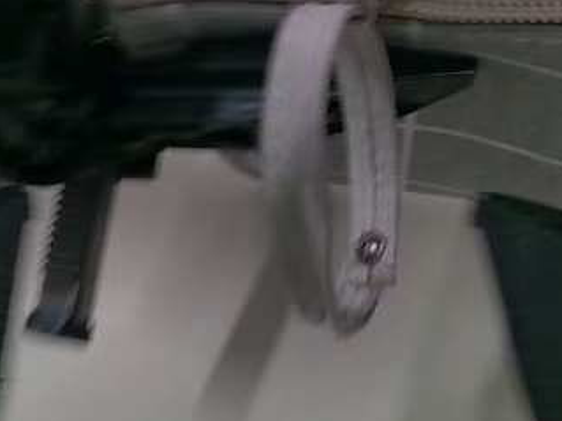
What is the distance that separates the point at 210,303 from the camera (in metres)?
0.19

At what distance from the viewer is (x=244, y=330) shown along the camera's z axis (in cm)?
18.9

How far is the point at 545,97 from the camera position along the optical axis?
0.15 metres

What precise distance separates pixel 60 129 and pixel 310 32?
51 mm

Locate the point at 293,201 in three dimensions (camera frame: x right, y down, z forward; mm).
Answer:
(2, -1, 106)

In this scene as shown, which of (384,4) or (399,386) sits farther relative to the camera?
(399,386)

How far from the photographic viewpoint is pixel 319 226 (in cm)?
11.1

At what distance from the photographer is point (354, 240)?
4.77 inches

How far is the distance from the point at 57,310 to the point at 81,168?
0.03 metres

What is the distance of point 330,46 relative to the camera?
10.4 cm

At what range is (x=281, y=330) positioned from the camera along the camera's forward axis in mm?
188

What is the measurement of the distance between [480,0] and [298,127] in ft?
0.15

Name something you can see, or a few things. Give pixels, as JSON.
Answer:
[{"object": "loop strap", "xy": [333, 166]}]

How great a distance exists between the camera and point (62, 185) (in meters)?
0.14

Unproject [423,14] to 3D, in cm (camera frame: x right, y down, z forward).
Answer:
(2.5, -3.5, 12.7)

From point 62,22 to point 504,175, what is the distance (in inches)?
4.49

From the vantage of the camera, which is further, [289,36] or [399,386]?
[399,386]
